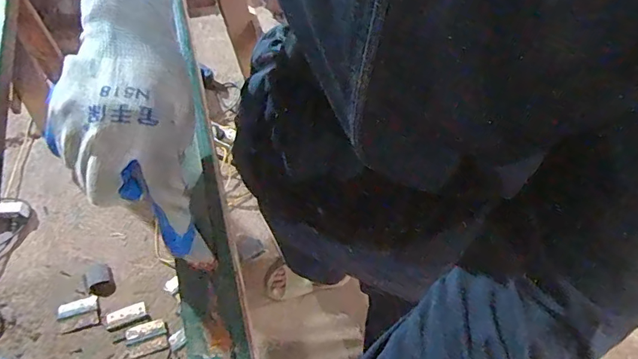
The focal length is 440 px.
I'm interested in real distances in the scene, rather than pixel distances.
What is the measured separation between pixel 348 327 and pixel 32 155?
3.945 feet

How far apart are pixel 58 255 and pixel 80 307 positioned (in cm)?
18.7

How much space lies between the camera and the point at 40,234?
1.353 metres

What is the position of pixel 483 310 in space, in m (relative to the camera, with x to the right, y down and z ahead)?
(0.089, 0.071, 0.235)

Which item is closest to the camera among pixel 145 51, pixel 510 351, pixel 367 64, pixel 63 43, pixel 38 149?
pixel 367 64

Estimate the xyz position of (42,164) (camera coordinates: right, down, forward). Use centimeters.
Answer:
(-94.5, -5.2, 149.4)

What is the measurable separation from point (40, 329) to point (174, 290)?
369 millimetres

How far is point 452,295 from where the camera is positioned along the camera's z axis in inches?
9.86

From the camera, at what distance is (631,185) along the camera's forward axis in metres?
0.201

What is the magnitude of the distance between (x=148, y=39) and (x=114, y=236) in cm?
120.1

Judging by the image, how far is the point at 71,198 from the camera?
1456mm

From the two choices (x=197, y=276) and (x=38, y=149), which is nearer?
(x=197, y=276)

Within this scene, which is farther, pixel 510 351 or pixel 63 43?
pixel 63 43

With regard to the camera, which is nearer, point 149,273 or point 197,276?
point 197,276

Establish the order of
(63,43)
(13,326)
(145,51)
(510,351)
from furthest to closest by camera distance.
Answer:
1. (63,43)
2. (13,326)
3. (145,51)
4. (510,351)

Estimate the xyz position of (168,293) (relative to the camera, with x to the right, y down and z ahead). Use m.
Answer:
(-0.430, 0.326, 1.248)

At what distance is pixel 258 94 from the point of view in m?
0.399

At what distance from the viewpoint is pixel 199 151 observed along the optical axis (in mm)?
327

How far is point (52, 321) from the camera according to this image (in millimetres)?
1227

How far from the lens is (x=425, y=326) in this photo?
0.813 ft

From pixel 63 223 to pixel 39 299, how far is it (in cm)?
25.7

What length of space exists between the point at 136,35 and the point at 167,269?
111.6 centimetres

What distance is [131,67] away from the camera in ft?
0.877
